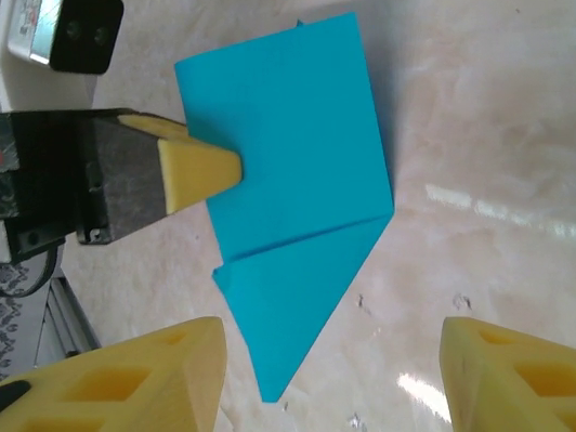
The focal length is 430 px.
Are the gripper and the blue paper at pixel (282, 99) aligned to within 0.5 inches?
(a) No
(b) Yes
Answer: a
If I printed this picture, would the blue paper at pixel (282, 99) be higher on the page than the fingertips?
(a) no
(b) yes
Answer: b
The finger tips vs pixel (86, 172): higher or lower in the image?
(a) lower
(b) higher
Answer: a
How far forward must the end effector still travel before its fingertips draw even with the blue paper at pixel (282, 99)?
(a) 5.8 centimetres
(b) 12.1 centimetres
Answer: b
